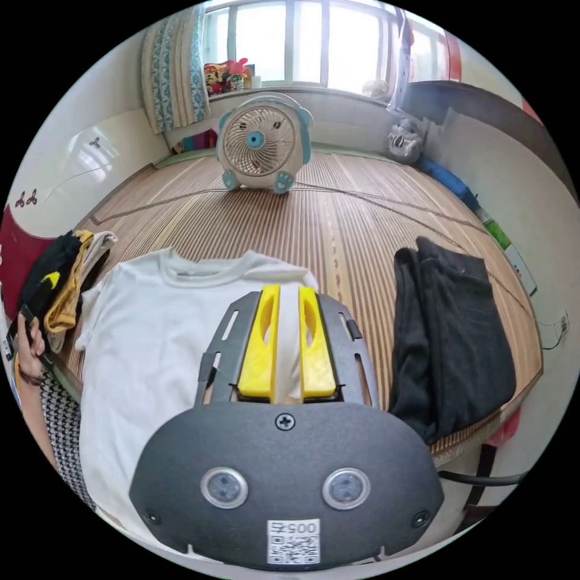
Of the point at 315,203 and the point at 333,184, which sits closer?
the point at 315,203

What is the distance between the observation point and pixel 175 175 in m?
0.757

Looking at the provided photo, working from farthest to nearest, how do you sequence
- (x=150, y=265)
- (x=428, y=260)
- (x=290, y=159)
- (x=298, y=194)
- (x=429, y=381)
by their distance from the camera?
1. (x=298, y=194)
2. (x=290, y=159)
3. (x=150, y=265)
4. (x=428, y=260)
5. (x=429, y=381)

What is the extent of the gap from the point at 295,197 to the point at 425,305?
47.3cm

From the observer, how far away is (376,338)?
0.845 ft

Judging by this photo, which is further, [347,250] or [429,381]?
[347,250]

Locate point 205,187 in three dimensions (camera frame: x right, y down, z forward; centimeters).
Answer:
(-35.8, -43.5, 57.0)

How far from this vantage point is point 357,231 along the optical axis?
1.316ft

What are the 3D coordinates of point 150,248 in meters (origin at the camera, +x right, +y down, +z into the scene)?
(-0.399, -0.125, 0.373)

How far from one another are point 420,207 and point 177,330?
89.0 centimetres

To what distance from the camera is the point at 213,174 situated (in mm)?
665

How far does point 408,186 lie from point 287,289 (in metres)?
0.895

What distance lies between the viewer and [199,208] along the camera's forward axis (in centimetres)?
47.2

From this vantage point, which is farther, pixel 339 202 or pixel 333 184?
pixel 333 184

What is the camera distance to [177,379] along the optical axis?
221mm

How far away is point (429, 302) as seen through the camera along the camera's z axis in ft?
0.780

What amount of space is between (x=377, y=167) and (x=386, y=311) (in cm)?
102.0

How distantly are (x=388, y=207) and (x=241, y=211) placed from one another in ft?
1.566

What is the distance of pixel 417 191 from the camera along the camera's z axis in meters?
0.624

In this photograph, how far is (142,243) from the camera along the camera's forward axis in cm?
38.8

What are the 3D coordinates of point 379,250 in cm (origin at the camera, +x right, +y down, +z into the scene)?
(21.1, -10.1, 36.5)

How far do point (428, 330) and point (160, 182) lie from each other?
1.396 metres

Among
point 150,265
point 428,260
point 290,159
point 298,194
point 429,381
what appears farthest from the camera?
point 298,194
